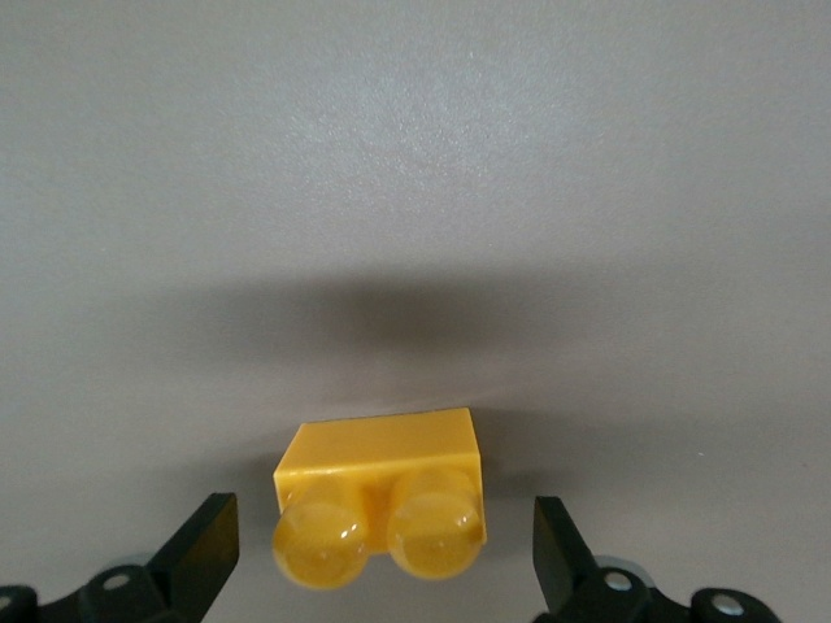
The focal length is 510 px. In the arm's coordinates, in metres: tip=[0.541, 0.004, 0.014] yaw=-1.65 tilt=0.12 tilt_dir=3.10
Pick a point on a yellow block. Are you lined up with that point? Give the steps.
Yellow block: pixel (391, 483)
Going straight down, the gripper lands at: (387, 507)
Gap right in the image ~ 0.003 m
Gap up in the image ~ 0.015 m
Image right, in the arm's axes = (cos(yaw), sin(yaw)) = (cos(-1.65), sin(-1.65)) = (-0.079, -0.997)
Image up, in the arm's axes = (-sin(yaw), cos(yaw)) = (0.997, -0.079)
Move = gap right * image right + gap up * image up = 0.003 * (-0.079, -0.997) + 0.015 * (0.997, -0.079) = (0.015, -0.004) m
New position = tip + move = (0.541, 0.004) + (0.015, -0.004) = (0.556, 0.000) m
Distance to move = sqrt(0.015**2 + (-0.004)**2) = 0.016 m
Lined up (within 0.02 m)? 0.016 < 0.02, so yes
